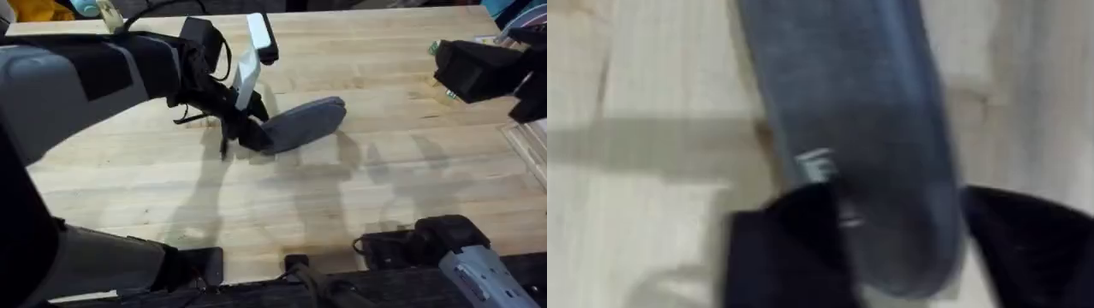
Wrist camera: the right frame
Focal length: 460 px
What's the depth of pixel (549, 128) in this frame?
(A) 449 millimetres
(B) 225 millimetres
B
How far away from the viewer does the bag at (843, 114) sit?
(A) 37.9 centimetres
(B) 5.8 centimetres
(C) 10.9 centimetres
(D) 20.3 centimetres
D
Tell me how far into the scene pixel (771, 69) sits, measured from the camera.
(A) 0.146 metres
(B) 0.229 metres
B
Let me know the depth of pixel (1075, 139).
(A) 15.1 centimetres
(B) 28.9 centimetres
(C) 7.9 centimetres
B
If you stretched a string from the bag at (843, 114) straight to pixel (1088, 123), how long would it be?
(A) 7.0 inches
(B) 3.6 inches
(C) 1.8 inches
A
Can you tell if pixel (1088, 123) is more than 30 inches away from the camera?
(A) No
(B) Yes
A
